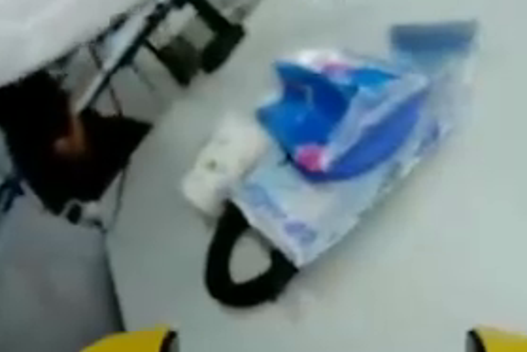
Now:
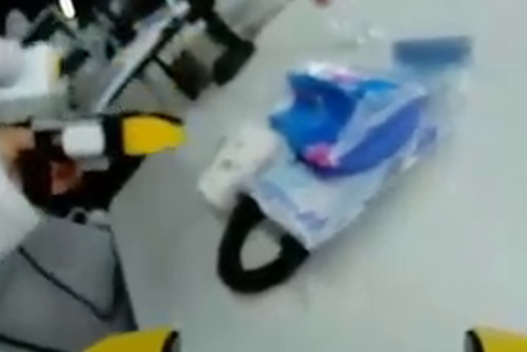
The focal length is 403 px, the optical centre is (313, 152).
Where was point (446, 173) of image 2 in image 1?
[450, 177]
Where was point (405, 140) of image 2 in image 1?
[403, 141]
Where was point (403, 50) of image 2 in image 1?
[401, 35]
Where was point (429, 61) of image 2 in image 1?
[430, 48]
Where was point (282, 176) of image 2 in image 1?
[270, 180]
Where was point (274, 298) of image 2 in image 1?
[264, 313]
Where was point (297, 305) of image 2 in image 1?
[287, 321]
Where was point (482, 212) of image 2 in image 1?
[491, 225]
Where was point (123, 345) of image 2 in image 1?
on the gripper
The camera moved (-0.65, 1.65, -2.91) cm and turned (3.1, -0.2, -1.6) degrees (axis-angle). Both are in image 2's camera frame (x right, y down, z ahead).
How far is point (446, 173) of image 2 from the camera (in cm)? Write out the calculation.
Match in image 1: (450, 177)
Lens distortion: too large to triangulate
Depth by eye: about 26.5 cm
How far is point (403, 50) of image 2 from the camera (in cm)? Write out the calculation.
Match in image 1: (401, 35)
Lens distortion: too large to triangulate
Depth by eye: about 36.4 cm
